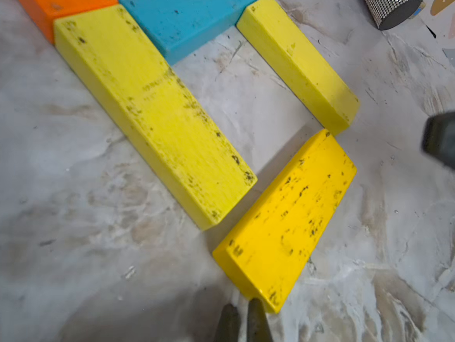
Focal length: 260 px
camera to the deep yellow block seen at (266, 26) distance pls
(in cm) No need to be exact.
15
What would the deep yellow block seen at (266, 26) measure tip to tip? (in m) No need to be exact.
0.09
